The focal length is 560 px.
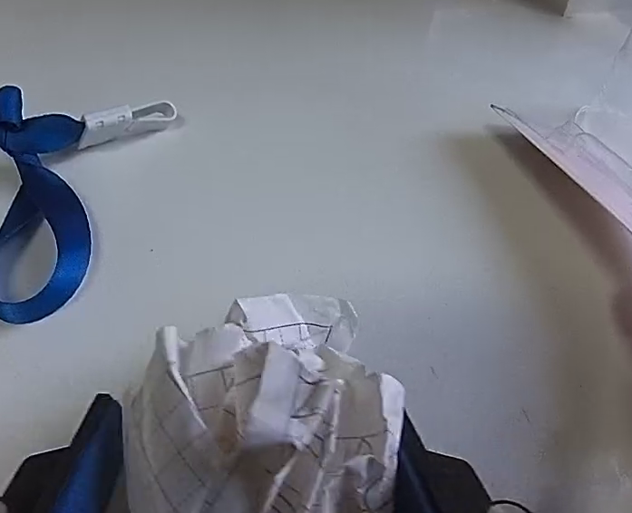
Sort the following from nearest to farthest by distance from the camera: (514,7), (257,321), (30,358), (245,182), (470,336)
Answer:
(257,321), (30,358), (470,336), (245,182), (514,7)

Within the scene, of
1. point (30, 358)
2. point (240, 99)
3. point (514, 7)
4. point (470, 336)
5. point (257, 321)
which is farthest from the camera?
point (514, 7)

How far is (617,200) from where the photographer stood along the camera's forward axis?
187mm

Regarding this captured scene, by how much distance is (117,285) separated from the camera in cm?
15.2

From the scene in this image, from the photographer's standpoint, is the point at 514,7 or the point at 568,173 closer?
the point at 568,173

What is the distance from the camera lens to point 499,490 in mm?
127

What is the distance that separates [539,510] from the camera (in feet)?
0.408

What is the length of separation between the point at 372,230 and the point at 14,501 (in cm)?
13.3

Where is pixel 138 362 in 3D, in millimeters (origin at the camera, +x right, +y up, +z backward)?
(-46, -28, -138)

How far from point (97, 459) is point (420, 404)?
8.3 centimetres

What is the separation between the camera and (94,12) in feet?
0.853

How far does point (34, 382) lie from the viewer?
0.129 metres

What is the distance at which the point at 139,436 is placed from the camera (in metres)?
0.096

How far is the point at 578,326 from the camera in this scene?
6.45 inches

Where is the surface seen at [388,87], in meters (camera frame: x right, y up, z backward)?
(0.033, 0.074, -0.234)

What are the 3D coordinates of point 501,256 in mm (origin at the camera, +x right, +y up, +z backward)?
(62, 0, -178)

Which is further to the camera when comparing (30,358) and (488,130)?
(488,130)

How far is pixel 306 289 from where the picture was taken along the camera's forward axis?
160mm

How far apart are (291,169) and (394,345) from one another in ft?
0.244

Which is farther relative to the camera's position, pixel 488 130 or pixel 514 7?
pixel 514 7

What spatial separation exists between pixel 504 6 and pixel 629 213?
199mm

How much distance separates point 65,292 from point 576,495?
152mm
